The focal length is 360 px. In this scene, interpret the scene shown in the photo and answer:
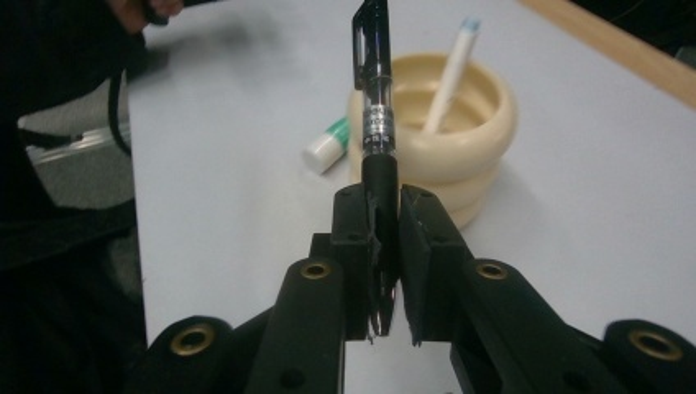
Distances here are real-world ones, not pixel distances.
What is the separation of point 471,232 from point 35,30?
1.349ft

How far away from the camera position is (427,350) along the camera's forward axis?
21.7 cm

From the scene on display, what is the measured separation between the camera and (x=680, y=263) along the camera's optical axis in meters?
0.245

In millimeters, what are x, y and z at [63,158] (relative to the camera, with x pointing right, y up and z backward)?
(-997, 134, -1241)

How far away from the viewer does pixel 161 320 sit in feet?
0.770

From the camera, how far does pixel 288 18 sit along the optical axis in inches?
18.60

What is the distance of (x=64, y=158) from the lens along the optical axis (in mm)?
1240

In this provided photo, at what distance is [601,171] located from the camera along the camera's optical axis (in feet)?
0.974

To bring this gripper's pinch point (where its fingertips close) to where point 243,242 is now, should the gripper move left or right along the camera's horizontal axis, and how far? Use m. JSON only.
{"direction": "left", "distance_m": 0.087}

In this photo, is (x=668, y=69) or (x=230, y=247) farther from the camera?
(x=668, y=69)

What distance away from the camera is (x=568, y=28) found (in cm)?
46.8

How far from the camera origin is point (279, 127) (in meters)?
0.344

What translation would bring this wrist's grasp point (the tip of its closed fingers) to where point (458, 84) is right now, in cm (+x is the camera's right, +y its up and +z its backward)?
(6.7, 8.4, -13.2)

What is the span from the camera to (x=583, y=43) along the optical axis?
0.412 meters

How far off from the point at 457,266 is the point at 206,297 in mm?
214

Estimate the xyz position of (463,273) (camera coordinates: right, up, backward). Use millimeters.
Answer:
(23, -15, -71)

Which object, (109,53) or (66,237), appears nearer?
(66,237)

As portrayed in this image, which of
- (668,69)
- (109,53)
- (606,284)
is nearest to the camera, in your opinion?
(606,284)

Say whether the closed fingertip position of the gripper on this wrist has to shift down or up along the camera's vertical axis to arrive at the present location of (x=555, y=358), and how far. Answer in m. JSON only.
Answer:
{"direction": "down", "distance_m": 0.017}

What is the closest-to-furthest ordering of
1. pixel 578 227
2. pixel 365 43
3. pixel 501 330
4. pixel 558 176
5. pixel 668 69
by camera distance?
pixel 501 330, pixel 365 43, pixel 578 227, pixel 558 176, pixel 668 69

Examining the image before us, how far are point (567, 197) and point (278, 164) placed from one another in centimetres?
23.9

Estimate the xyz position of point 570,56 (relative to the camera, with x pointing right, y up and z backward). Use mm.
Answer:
(249, 157, -396)

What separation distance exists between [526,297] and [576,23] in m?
0.554

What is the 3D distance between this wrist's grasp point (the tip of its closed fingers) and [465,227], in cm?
17.5

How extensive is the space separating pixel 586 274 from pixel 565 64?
0.844ft

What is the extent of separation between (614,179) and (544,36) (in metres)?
0.221
